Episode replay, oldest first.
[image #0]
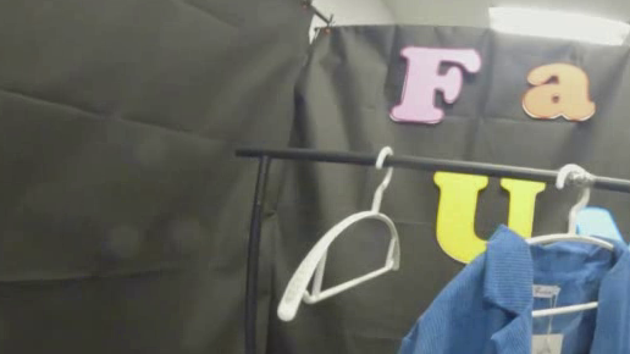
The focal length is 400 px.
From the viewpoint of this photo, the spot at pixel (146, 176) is 92.5 cm away.
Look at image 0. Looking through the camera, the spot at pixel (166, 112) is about 98.9 cm away.
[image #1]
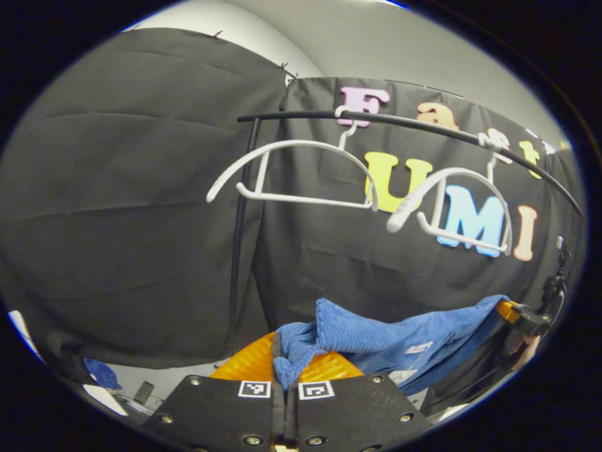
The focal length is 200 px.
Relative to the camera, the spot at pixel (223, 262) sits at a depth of 93.2 cm.
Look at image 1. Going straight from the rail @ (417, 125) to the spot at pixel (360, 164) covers 13.8 cm.
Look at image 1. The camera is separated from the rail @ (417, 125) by 24.1 cm.
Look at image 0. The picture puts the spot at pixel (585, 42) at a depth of 106.7 cm.
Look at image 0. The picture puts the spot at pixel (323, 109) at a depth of 139.0 cm.
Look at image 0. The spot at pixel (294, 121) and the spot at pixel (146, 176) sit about 65.3 cm from each other.
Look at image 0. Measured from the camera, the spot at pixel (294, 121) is 143.1 cm away.
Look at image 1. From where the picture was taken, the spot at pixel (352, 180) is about 94.8 cm away.
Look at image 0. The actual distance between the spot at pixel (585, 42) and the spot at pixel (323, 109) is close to 98.7 cm.
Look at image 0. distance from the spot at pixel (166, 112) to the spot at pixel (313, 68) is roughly 66.3 cm
